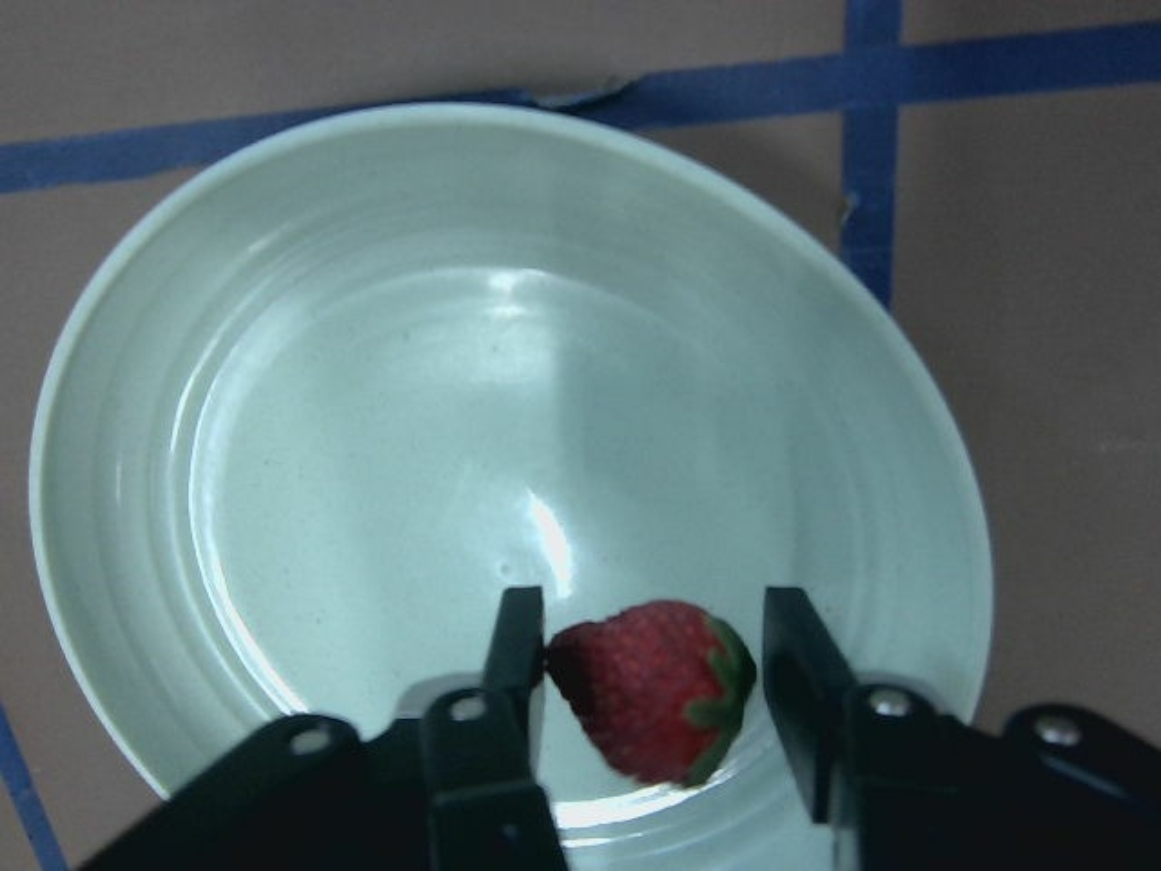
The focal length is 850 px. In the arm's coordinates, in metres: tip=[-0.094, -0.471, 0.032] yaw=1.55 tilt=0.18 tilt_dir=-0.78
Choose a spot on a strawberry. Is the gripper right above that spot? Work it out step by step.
Strawberry: pixel (655, 679)
Going straight down, the gripper lands at: (656, 638)
Error right in the picture ≈ 0.001 m
Error up in the picture ≈ 0.005 m (measured in the arm's xy plane; from this camera angle, the point appears below the landing spot)
Picture right, in the arm's axes = (cos(yaw), sin(yaw)) = (cos(1.55), sin(1.55)) = (0.021, 1.000)
Picture up, in the arm's axes = (-sin(yaw), cos(yaw)) = (-1.000, 0.021)
Move = error right × picture right + error up × picture up = 0.001 × (0.021, 1.000) + 0.005 × (-1.000, 0.021) = (-0.005, 0.001) m
Goal = tip + move = (-0.094, -0.471) + (-0.005, 0.001) = (-0.099, -0.470) m
Length of the move = √((-0.005)² + 0.001²) = 0.005 m
Lined up (within 0.02 m)? 0.005 < 0.02, so yes
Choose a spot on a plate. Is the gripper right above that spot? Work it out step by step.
Plate: pixel (425, 358)
Going straight down, the gripper lands at: (656, 638)
Error right in the picture ≈ -0.051 m
Error up in the picture ≈ 0.047 m
Picture right, in the arm's axes = (cos(yaw), sin(yaw)) = (cos(1.55), sin(1.55)) = (0.021, 1.000)
Picture up, in the arm's axes = (-sin(yaw), cos(yaw)) = (-1.000, 0.021)
Move = error right × picture right + error up × picture up = -0.051 × (0.021, 1.000) + 0.047 × (-1.000, 0.021) = (-0.048, -0.050) m
Goal = tip + move = (-0.094, -0.471) + (-0.048, -0.050) = (-0.142, -0.521) m
Length of the move = √((-0.048)² + (-0.050)²) = 0.069 m
Lined up (within 0.02 m)? 0.069 ≥ 0.02, so no
